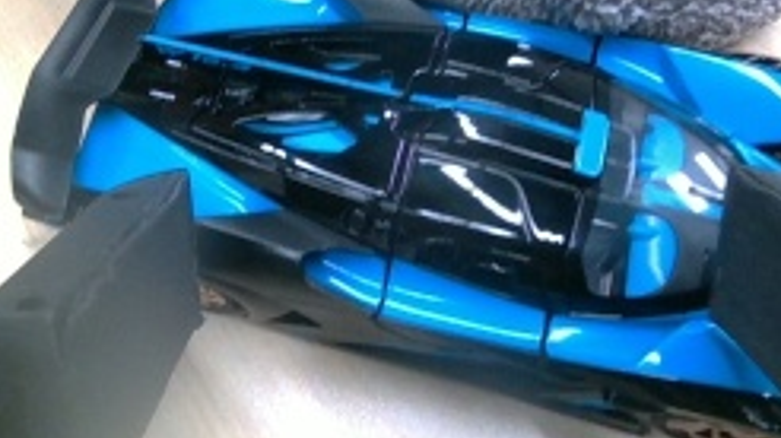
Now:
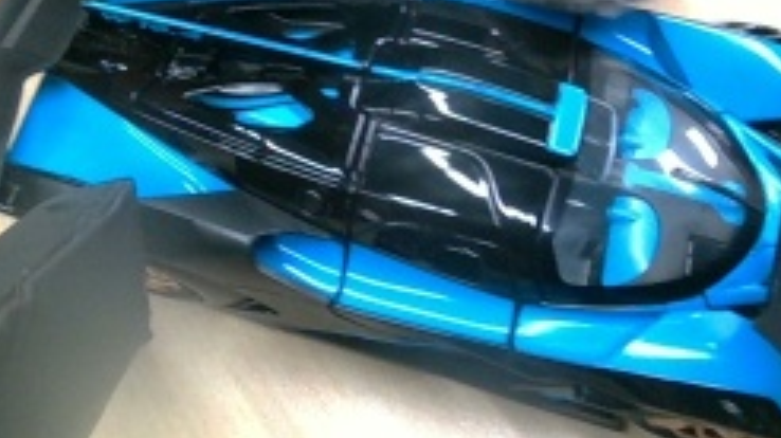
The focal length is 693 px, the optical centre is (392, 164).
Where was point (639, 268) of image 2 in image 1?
[659, 280]
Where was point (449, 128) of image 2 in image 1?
[483, 152]
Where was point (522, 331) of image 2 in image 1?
[553, 339]
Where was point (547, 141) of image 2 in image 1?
[574, 163]
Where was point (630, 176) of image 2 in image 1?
[647, 195]
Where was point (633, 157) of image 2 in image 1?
[650, 178]
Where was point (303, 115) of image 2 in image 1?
[346, 141]
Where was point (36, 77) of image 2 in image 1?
[93, 107]
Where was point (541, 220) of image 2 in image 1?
[569, 236]
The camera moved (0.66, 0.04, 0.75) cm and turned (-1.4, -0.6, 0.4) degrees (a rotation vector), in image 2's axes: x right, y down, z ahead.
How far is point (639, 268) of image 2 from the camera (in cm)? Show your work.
Same point in image 1: (659, 280)
Lens distortion: small
Without the rotation = (659, 280) rotated by (1.4, 0.6, -0.4) degrees = (667, 261)
Parallax in x = 667 - 639 = 28 px
Pixels from centre = 667 - 392 = 275 px
Depth = (focal length * move right - pixels from centre * move ahead) / parallax = (693 * 0.66 - 275 * 0.75) / 28 = (457.38 - 206.25) / 28 = 251.13 / 28 = 9.0 cm
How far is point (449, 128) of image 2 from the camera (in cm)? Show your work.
Same point in image 1: (483, 152)
Lens distortion: small
Without the rotation = (483, 152) rotated by (1.4, 0.6, -0.4) degrees = (490, 134)
Parallax in x = 490 - 449 = 41 px
Pixels from centre = 490 - 392 = 98 px
Depth = (focal length * move right - pixels from centre * move ahead) / parallax = (693 * 0.66 - 98 * 0.75) / 41 = (457.38 - 73.5) / 41 = 383.88 / 41 = 9.4 cm
